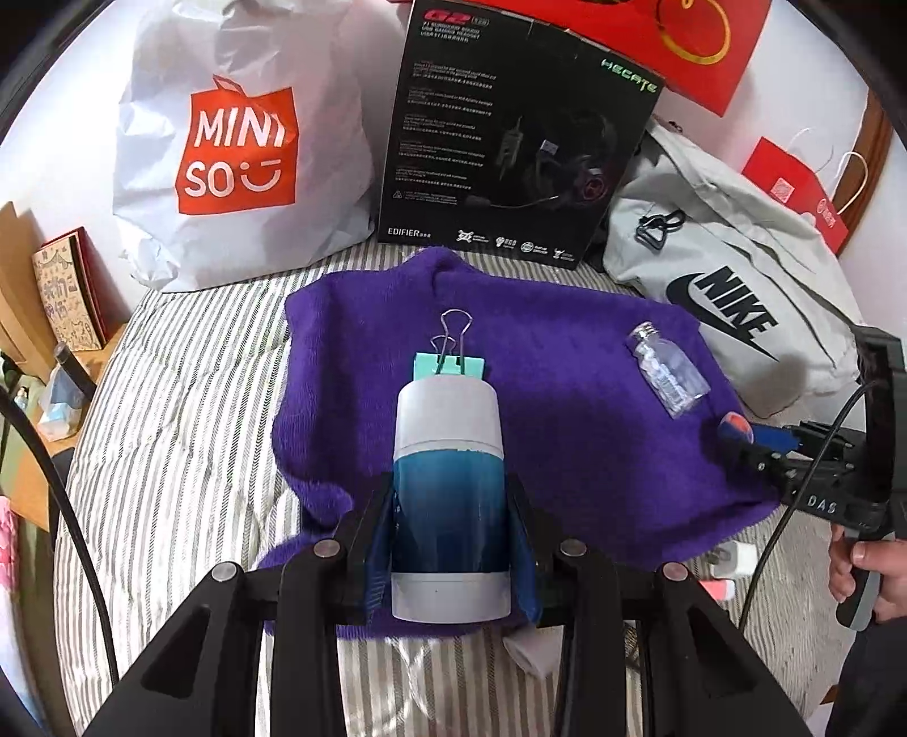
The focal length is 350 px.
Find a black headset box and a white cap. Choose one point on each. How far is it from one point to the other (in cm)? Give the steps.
Black headset box: at (517, 123), depth ≈ 20.4 cm
White cap: at (445, 410), depth ≈ 10.3 cm
Gap across the image ≈ 21.9 cm
Depth gap = 20.4 - 10.3 = 10.1 cm
Distance = sqrt(gap across the image^2 + depth gap^2) = sqrt(21.9^2 + 10.1^2) = 24.1 cm
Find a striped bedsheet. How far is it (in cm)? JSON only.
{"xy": [177, 487], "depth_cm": 14.9}
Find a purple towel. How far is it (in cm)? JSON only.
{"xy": [638, 482], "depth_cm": 20.0}
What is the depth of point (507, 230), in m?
0.293
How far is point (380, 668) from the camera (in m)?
0.124
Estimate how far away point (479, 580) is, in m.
0.086
